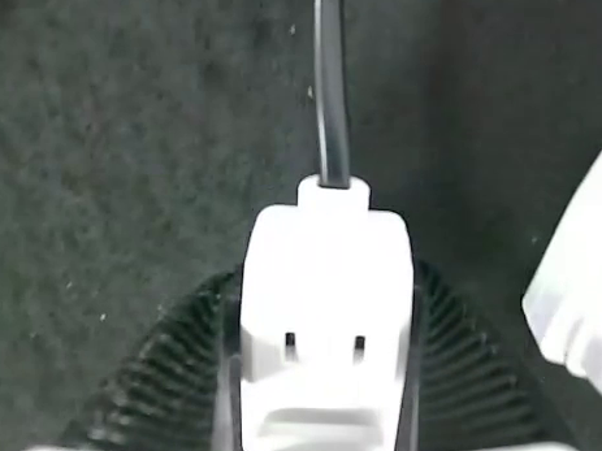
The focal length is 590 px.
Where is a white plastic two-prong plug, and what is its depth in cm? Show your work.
Pixel: (327, 282)
Opposite edges: (242, 347), (406, 353)
Size in pixels = sqrt((406 - 242)^2 + (353 - 347)^2) = 164 px
Physical size: about 2.9 cm
Depth = focal length * physical size / size in pixels = 590 * 2.9 / 164 = 10.4 cm
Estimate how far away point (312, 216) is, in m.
0.108
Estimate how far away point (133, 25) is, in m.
0.124
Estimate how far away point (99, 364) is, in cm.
16.6
